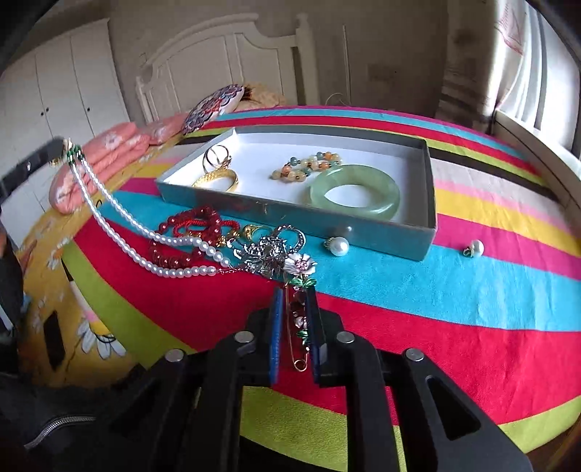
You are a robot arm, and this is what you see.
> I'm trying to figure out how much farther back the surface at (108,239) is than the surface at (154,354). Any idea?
104 mm.
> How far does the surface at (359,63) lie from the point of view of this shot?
808 mm.
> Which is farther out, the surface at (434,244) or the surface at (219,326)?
The surface at (434,244).
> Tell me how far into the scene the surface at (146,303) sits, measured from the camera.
150 mm.
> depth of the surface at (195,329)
132 mm.
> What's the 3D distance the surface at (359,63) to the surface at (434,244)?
1109 mm.
